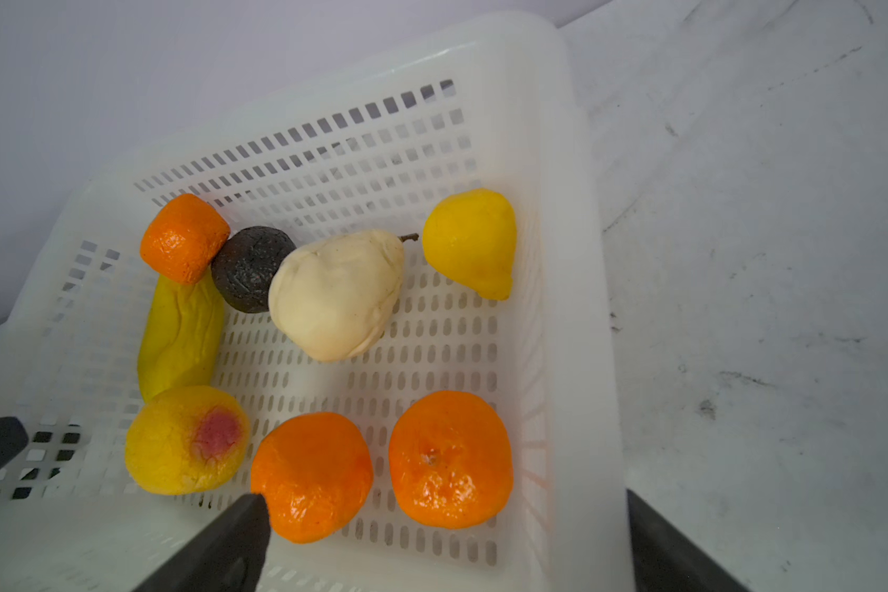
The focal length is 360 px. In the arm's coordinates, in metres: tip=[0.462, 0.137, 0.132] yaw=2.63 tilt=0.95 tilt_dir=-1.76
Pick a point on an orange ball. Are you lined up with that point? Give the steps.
Orange ball: at (450, 449)
Spot straight below the gripper: (489, 495)
Offset right in the image ≈ -0.014 m
Offset up in the image ≈ 0.016 m
Image right, in the arm's axes = (cos(yaw), sin(yaw)) = (cos(2.63), sin(2.63)) = (-0.872, 0.490)
Image up, in the arm's axes = (-sin(yaw), cos(yaw)) = (-0.490, -0.872)
Move = offset right × image right + offset up × image up = -0.014 × (-0.872, 0.490) + 0.016 × (-0.490, -0.872) = (0.004, -0.021) m
Target = tip + move = (0.462, 0.137) + (0.004, -0.021) = (0.466, 0.116) m
Length of the move = √(0.004² + (-0.021)²) = 0.021 m
Lined up (within 0.02 m)? 0.021 ≥ 0.02, so no
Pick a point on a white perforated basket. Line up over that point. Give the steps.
White perforated basket: at (453, 115)
Spot straight below the gripper: (489, 495)
Offset right in the image ≈ 0.002 m
Offset up in the image ≈ 0.171 m
Image right, in the arm's axes = (cos(yaw), sin(yaw)) = (cos(2.63), sin(2.63)) = (-0.872, 0.490)
Image up, in the arm's axes = (-sin(yaw), cos(yaw)) = (-0.490, -0.872)
Move = offset right × image right + offset up × image up = 0.002 × (-0.872, 0.490) + 0.171 × (-0.490, -0.872) = (-0.086, -0.148) m
Target = tip + move = (0.462, 0.137) + (-0.086, -0.148) = (0.376, -0.011) m
Length of the move = √((-0.086)² + (-0.148)²) = 0.171 m
Lined up before the move (within 0.02 m)? 0.171 ≥ 0.02, so no
